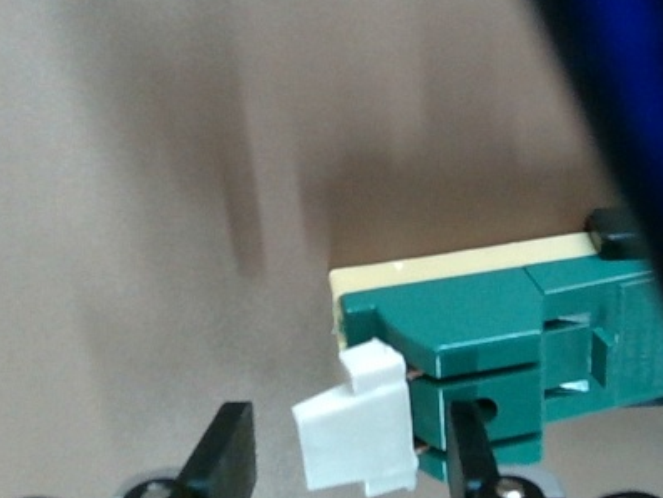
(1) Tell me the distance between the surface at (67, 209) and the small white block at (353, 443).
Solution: Looks like 0.096 m.
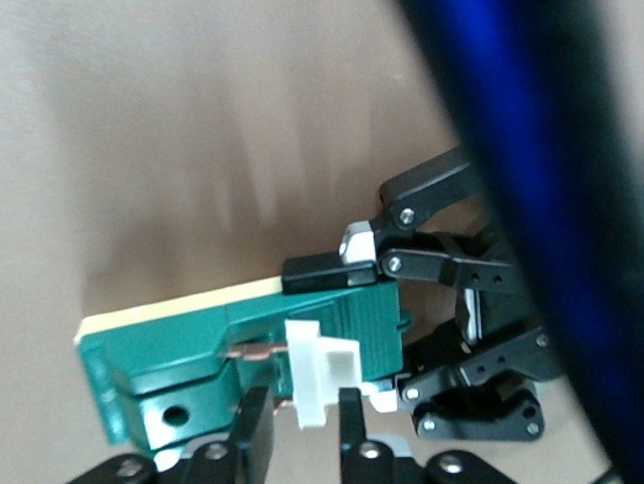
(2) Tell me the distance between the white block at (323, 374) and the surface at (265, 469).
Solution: Looks like 0.037 m.
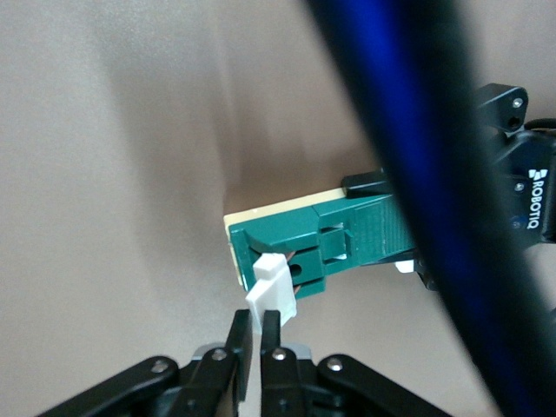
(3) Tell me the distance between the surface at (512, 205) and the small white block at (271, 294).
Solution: Looks like 0.158 m.
